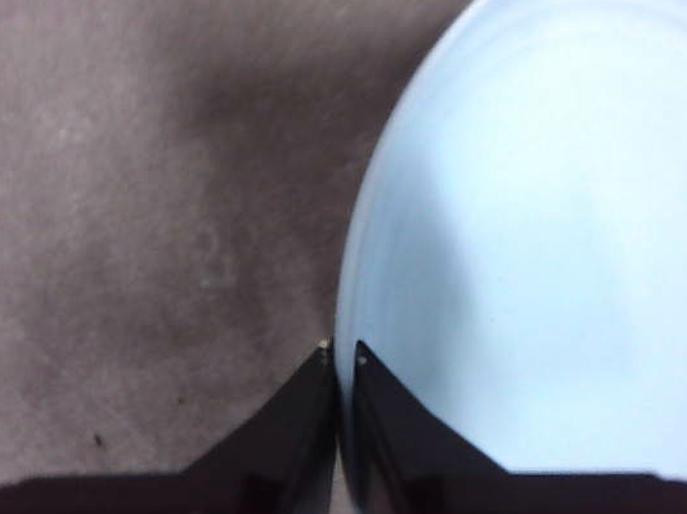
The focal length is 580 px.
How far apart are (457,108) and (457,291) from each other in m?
0.051

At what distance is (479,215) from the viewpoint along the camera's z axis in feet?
0.546

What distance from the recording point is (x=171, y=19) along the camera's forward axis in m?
0.231

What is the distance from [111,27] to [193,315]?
0.393 ft

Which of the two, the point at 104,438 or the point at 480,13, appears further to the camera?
the point at 104,438

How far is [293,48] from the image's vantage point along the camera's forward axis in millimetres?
228

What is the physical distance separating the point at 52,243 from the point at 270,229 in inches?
3.14

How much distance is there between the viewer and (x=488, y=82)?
0.531ft

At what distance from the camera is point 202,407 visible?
8.02 inches

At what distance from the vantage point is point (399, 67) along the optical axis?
0.744 ft

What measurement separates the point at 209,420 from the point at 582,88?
0.528ft

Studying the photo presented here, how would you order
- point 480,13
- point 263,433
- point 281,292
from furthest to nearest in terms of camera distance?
1. point 281,292
2. point 480,13
3. point 263,433

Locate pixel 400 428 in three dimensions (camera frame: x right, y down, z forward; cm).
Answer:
(0.9, 2.7, 9.1)

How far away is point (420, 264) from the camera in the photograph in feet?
0.525

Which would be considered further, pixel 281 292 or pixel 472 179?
pixel 281 292

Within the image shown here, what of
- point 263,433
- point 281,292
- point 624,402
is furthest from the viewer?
point 281,292

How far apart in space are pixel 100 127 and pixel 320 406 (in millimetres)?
168

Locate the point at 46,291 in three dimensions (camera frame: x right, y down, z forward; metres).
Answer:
(-0.106, 0.012, 0.211)

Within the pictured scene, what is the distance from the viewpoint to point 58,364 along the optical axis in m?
0.206

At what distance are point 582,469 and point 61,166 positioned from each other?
8.14 inches

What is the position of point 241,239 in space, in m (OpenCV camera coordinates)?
(-0.038, -0.006, 0.214)

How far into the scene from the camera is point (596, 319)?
0.597 feet

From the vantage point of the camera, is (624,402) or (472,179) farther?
(624,402)
